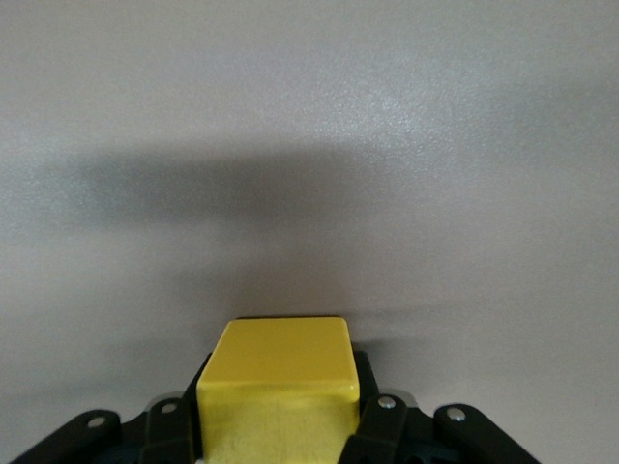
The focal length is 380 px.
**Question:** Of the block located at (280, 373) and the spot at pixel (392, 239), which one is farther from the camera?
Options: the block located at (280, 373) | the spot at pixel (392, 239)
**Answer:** the spot at pixel (392, 239)

